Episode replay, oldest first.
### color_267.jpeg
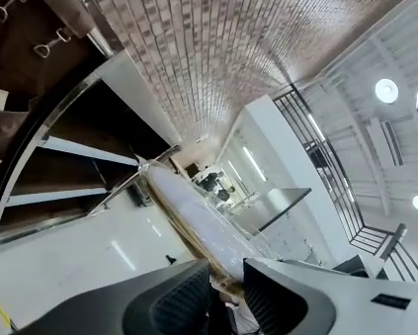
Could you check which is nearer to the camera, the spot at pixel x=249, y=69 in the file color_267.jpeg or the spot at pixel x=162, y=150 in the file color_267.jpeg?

the spot at pixel x=162, y=150 in the file color_267.jpeg

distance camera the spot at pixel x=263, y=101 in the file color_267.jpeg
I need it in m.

about 2.84 metres

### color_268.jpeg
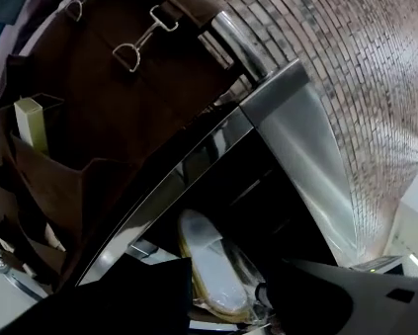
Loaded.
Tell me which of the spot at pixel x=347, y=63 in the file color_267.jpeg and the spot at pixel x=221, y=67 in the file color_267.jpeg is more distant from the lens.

the spot at pixel x=347, y=63 in the file color_267.jpeg

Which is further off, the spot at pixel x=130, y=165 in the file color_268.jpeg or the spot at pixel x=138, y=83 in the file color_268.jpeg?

the spot at pixel x=130, y=165 in the file color_268.jpeg

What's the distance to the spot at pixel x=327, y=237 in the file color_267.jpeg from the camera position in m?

about 2.57 metres

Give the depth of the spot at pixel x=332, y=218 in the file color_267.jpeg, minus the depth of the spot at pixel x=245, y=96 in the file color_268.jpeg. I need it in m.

2.49 metres

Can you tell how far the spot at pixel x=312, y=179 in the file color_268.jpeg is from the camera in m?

about 0.16 metres

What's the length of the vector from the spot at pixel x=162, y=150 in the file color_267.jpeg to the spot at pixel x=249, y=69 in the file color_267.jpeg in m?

about 1.46 metres

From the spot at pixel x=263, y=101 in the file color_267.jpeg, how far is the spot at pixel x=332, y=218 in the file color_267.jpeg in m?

about 3.10 metres

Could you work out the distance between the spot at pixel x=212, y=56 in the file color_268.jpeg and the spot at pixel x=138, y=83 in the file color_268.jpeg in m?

about 0.08 metres

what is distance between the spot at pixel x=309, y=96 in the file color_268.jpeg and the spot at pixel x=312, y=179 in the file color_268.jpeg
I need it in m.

about 0.10 metres

